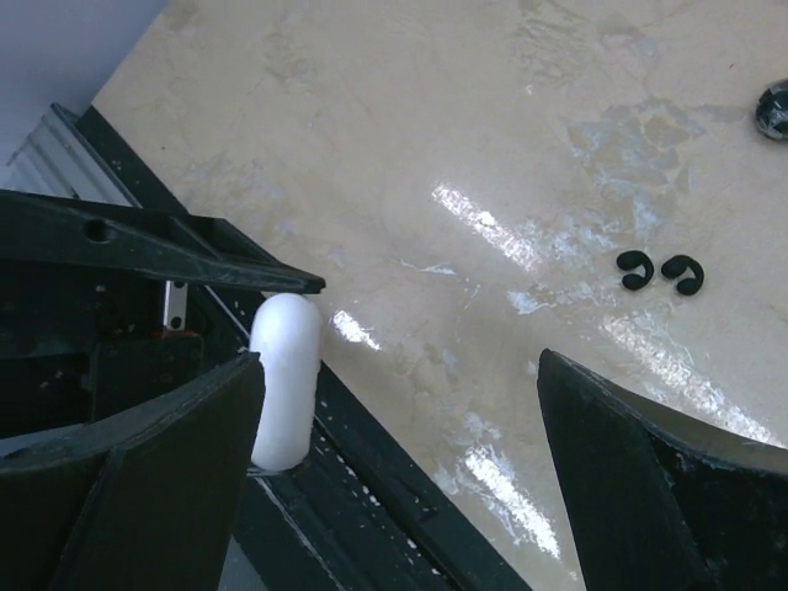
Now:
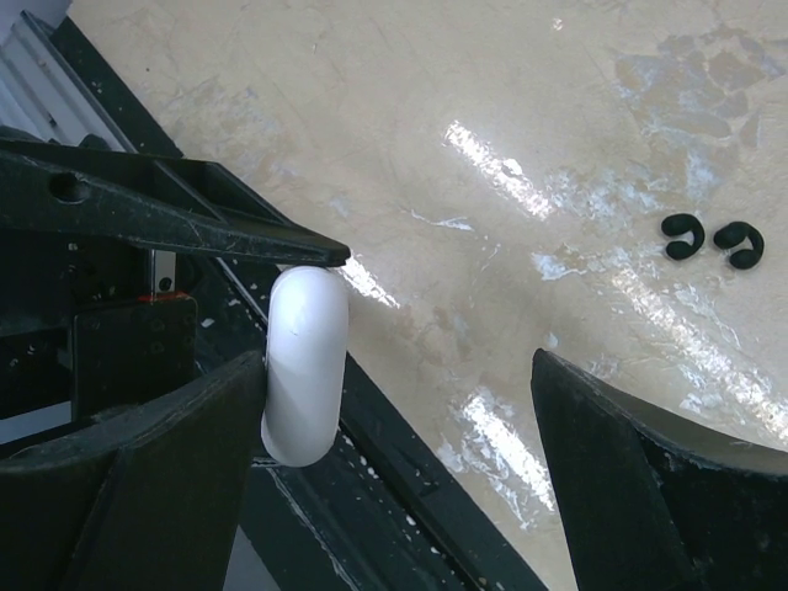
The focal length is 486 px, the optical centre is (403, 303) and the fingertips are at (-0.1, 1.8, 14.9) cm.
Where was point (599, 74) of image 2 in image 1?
[554, 138]
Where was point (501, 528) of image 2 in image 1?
[497, 546]
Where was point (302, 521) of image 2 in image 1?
[309, 552]
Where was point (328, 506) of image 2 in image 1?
[334, 536]
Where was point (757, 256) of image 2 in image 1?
[699, 283]
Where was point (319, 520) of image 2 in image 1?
[326, 550]
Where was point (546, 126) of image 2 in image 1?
[513, 182]
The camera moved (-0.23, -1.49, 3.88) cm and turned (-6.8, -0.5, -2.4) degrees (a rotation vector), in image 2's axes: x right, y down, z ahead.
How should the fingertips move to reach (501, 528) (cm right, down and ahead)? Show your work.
Match in image 1: (497, 546)
Lens distortion: small
Corrected for the turn = (497, 546) rotated by (6.8, 0.5, 2.4) degrees = (488, 482)
Shift in y = 482 - 528 = -46 px
Pixels from centre = 482 - 303 = 179 px
Depth = (focal length × move down - pixels from centre × move ahead) / shift = (486 × (-1.49) - 179 × 3.88) / (-46) = (-724.14 - 694.52) / (-46) = -1418.66 / (-46) = 30.8 cm
Right of the camera ≈ 6.3 cm
Down from the camera ≈ 14.5 cm
From the fingertips = (right, down, depth) - fingertips = (6.3, 14.5, 30.8) - (-0.1, 1.8, 14.9) = (6.4, 12.7, 15.9) cm
Between the fingers? no
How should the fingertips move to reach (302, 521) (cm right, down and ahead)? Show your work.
Match in image 1: (309, 552)
Lens distortion: small
Corrected for the turn = (309, 552) rotated by (6.8, 0.5, 2.4) degrees = (309, 479)
Shift in y = 479 - 521 = -42 px
Pixels from centre = 479 - 303 = 176 px
Depth = (focal length × move down - pixels from centre × move ahead) / shift = (486 × (-1.49) - 176 × 3.88) / (-42) = (-724.14 - 682.88) / (-42) = -1407.02 / (-42) = 33.5 cm
Right of the camera ≈ -7.1 cm
Down from the camera ≈ 15.2 cm
From the fingertips = (right, down, depth) - fingertips = (-7.1, 15.2, 33.5) - (-0.1, 1.8, 14.9) = (-7.0, 13.4, 18.6) cm
Between the fingers? no
